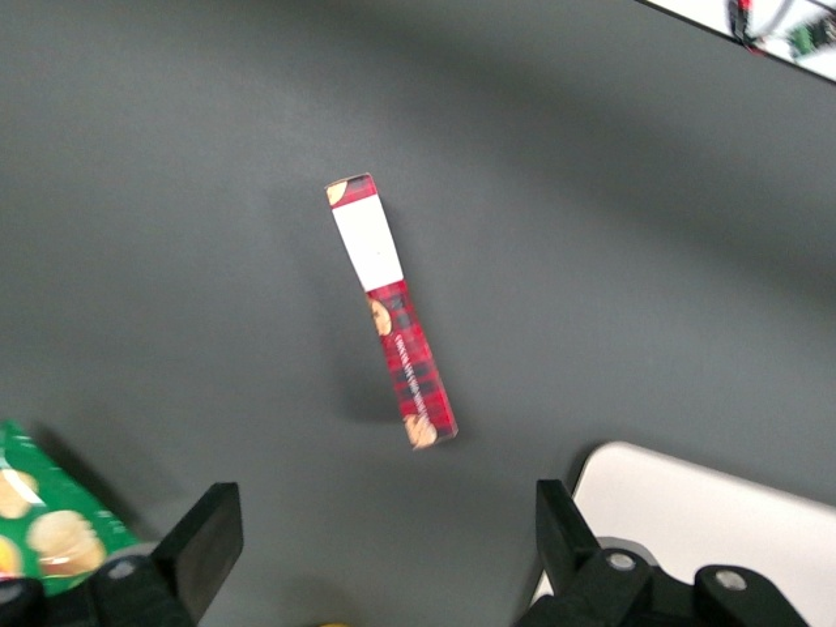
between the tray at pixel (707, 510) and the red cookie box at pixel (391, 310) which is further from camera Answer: The more distant is the tray.
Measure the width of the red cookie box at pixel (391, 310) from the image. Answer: Somewhere near 3.5 cm.
